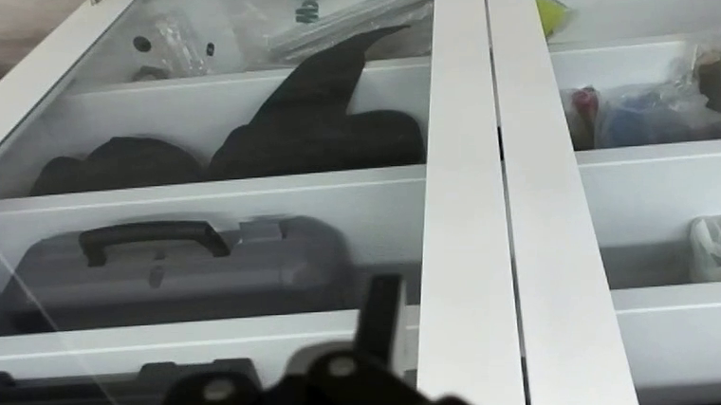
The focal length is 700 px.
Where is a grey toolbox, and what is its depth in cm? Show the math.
Position in the image: (140, 272)
Edges: (8, 282), (348, 258)
Apparent size = √((348 − 8)² + (282 − 258)²) = 341 px
True size ≈ 33.9 cm
Depth = focal length × true size ÷ apparent size = 700 × 33.9 ÷ 341 = 69.6 cm
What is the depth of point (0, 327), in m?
0.720
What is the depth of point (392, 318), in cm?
13.4
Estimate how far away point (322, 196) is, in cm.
72.7
